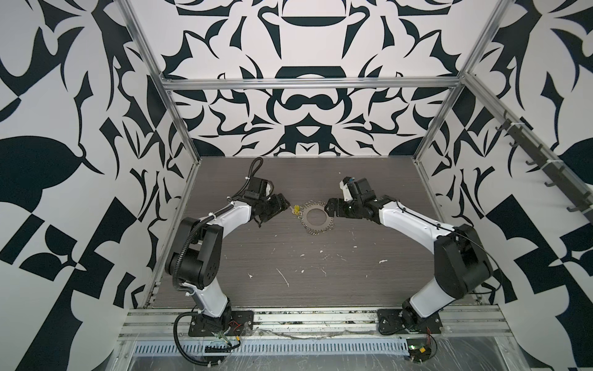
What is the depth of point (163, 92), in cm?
95.5
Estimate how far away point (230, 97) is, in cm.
100.8
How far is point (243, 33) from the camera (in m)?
0.817
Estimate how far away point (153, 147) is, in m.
0.913
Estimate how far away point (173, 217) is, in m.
1.056
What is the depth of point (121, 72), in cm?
74.7
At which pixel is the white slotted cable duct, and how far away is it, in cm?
(274, 347), 71.6 cm
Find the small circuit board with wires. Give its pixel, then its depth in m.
(419, 349), 0.718 m
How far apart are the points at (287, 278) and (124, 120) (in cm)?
76.4
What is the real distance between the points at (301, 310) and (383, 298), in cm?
28.7
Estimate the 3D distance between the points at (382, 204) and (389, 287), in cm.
37.1
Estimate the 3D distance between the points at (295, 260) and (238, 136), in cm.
65.7
